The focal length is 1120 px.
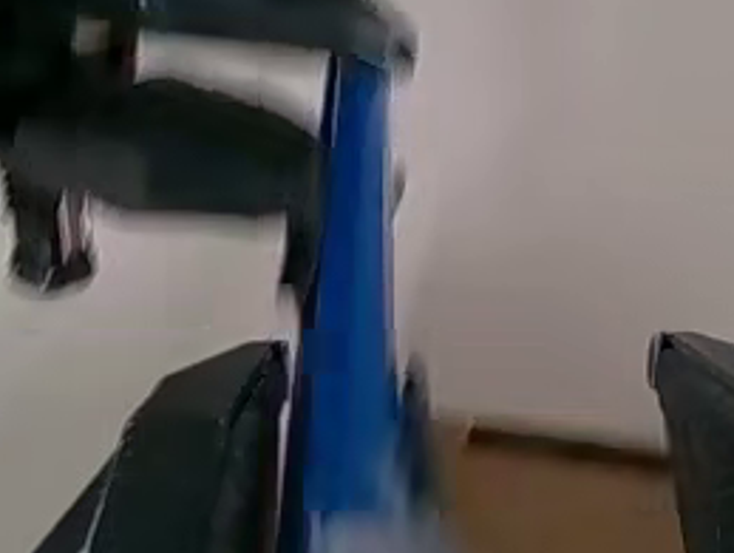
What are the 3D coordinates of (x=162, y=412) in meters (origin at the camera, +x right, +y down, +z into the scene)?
(-0.014, 0.010, 0.079)

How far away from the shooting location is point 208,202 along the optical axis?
0.164m

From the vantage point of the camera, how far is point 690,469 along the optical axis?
0.293 ft

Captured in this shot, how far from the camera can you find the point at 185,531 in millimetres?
68

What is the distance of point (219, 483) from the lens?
0.072 m

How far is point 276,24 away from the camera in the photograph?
5.65 inches

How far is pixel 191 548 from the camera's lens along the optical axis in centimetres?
6.7

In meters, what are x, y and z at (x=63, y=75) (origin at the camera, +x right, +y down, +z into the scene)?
(-0.045, -0.030, 0.169)

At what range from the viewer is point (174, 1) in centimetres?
14.3

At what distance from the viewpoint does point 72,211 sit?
0.623 feet

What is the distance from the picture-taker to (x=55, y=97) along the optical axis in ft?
0.552
